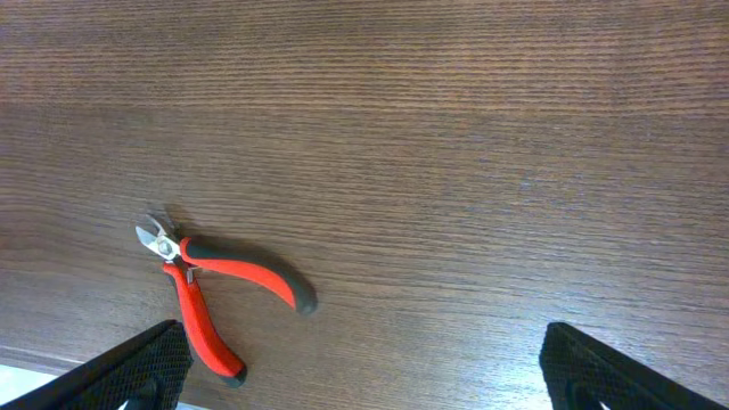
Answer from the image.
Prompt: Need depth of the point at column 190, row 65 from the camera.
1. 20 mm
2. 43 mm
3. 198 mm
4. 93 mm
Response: 3

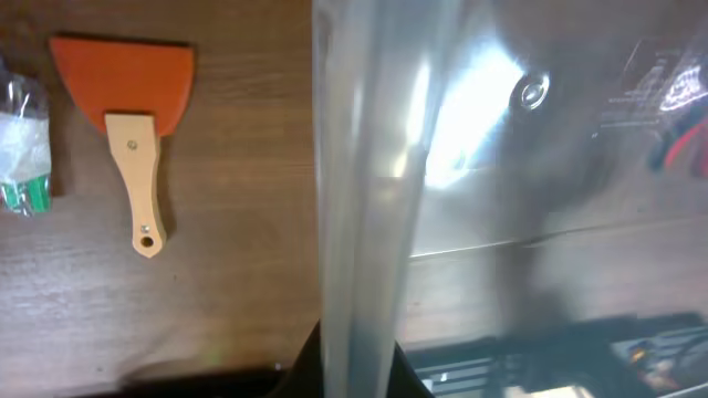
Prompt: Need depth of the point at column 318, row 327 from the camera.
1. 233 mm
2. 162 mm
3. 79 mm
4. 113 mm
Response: 3

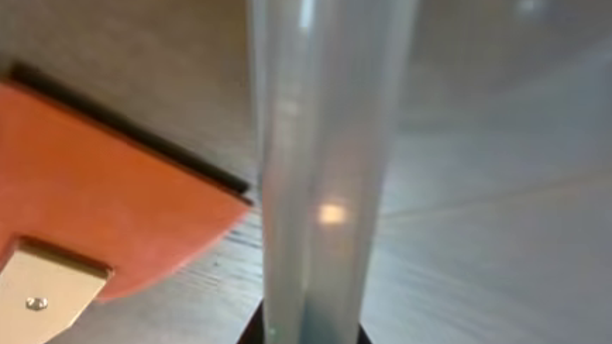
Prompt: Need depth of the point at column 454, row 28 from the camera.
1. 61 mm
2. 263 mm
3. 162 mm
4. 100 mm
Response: 3

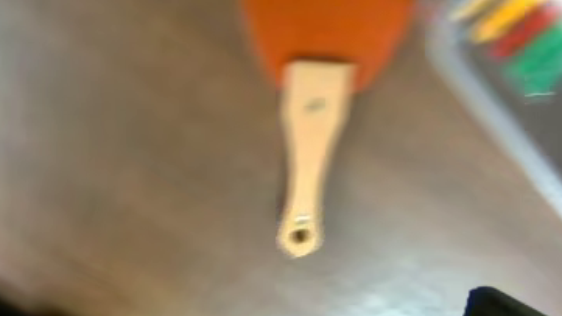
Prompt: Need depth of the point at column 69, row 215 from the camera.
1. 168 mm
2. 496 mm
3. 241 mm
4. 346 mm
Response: 4

